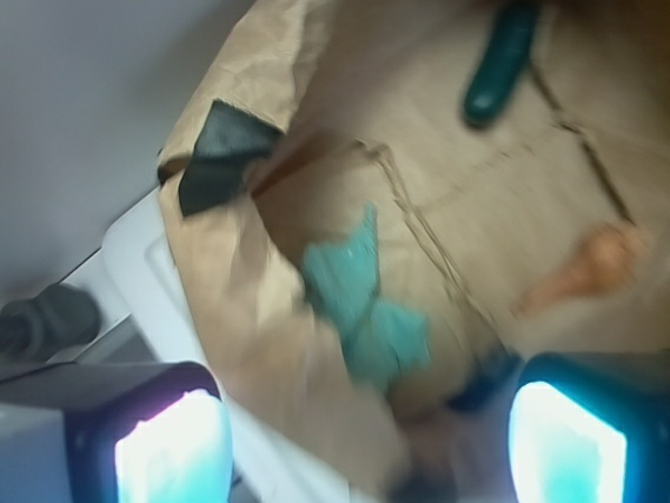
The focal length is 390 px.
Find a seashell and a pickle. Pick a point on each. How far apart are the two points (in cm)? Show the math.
Seashell: at (584, 269), depth ≈ 19.7 cm
Pickle: at (499, 63), depth ≈ 19.5 cm
Difference across the image ≈ 11.5 cm
Depth difference = 19.7 - 19.5 = 0.2 cm
Distance = sqrt(difference across the image^2 + depth difference^2) = sqrt(11.5^2 + 0.2^2) = 11.5 cm
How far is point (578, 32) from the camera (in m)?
0.202
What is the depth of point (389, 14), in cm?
19.5
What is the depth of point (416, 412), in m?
0.209
